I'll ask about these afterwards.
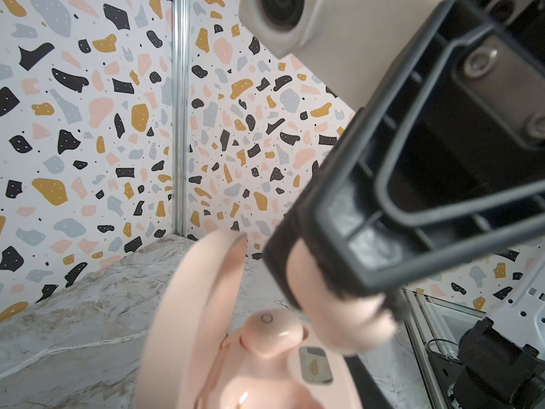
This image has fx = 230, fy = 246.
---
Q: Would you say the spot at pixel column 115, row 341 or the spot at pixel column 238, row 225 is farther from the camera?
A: the spot at pixel column 238, row 225
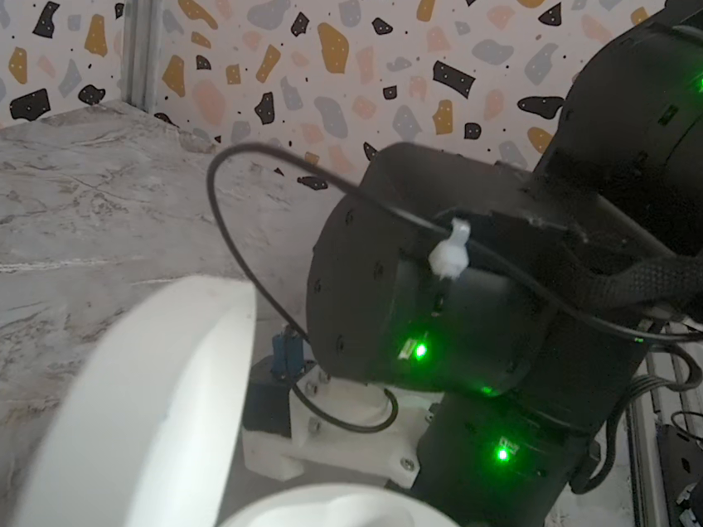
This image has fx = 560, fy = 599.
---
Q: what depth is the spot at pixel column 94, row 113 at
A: 27.9 in
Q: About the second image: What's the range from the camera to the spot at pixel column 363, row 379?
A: 6.5 in
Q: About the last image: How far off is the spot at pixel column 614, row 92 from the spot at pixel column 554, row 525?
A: 12.1 in
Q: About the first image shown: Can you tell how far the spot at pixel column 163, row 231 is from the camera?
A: 30.2 in
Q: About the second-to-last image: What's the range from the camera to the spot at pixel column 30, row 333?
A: 14.7 in
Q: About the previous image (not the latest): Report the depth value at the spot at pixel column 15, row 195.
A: 15.8 in
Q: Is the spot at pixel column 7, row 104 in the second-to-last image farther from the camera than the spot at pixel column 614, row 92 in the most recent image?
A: yes
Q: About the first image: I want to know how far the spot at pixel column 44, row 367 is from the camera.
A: 12.9 in
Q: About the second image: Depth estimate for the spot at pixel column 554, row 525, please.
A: 15.4 in
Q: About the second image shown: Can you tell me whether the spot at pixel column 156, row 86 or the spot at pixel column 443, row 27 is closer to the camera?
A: the spot at pixel column 443, row 27
